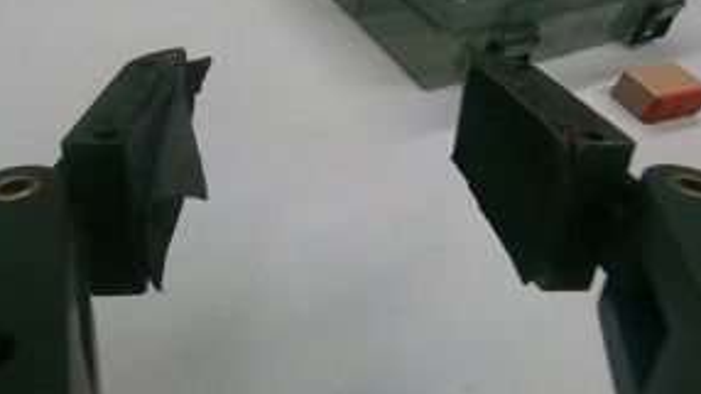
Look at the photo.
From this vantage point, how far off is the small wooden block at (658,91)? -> 24.5 cm
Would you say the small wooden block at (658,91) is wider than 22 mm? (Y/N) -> Y
